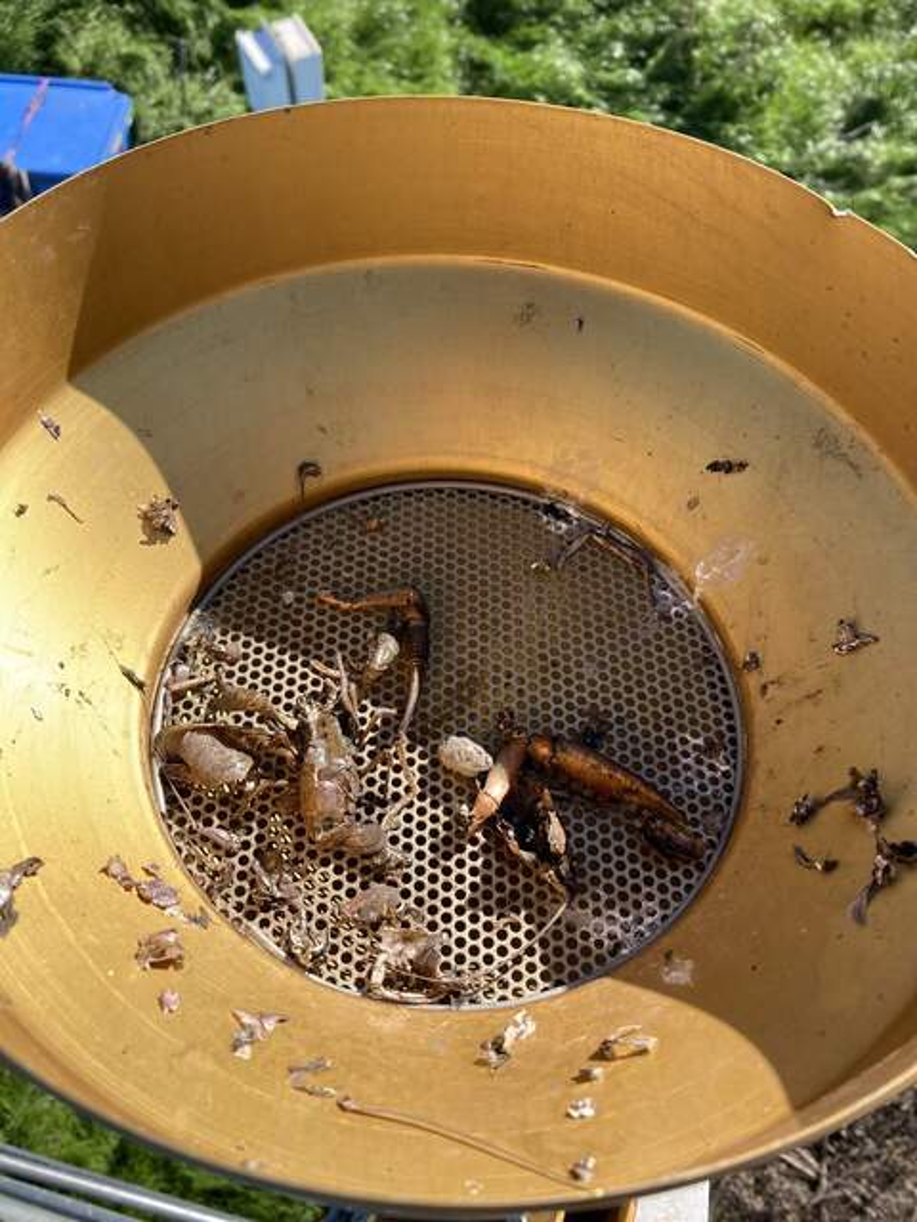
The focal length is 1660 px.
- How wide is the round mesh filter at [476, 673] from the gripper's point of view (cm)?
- 11.7 cm
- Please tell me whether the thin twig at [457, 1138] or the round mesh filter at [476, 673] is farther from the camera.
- The round mesh filter
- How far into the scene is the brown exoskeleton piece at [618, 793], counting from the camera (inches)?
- 12.5 in
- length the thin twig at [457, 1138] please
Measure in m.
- 0.042 m
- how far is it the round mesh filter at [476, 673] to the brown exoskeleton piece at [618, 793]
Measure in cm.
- 4.0 cm
